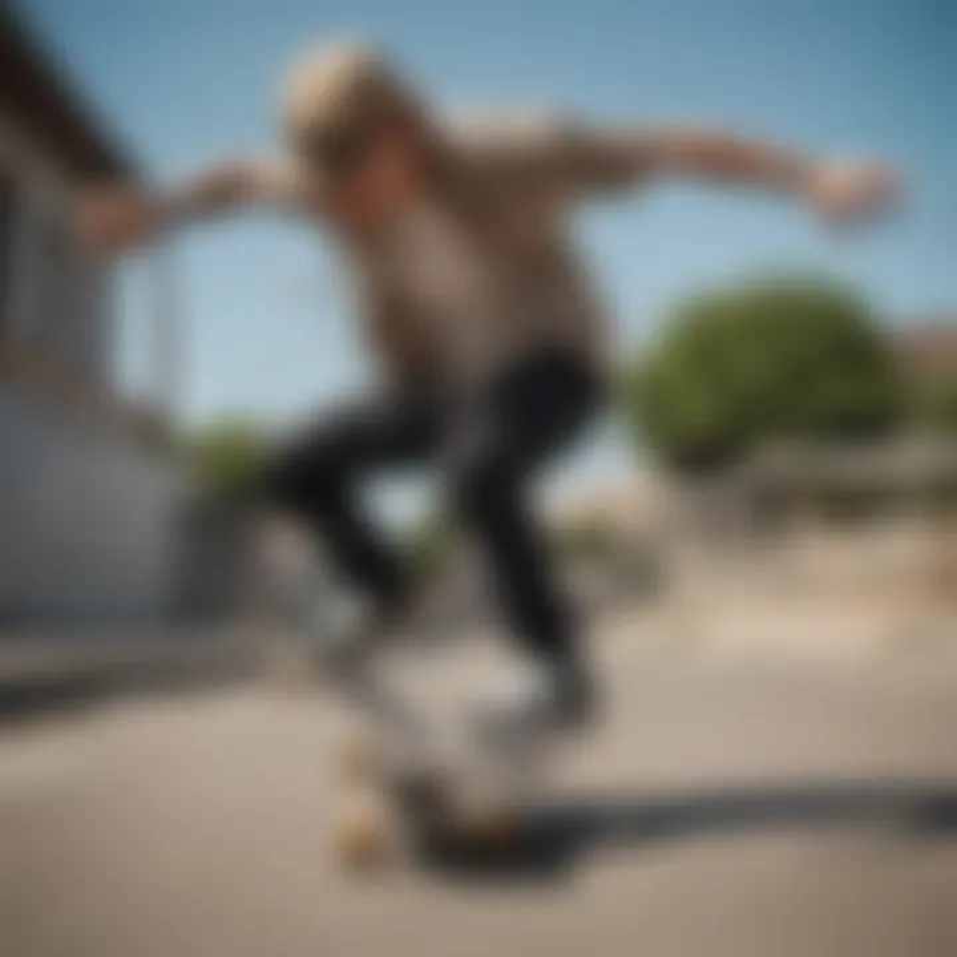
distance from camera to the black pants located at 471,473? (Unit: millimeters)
2856 millimeters
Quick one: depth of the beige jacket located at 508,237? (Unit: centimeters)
291.4 centimeters
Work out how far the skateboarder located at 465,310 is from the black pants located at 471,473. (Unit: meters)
0.295 meters
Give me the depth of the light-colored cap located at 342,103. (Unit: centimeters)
267.4 centimeters
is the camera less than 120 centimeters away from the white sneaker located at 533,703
no
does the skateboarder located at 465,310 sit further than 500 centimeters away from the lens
no
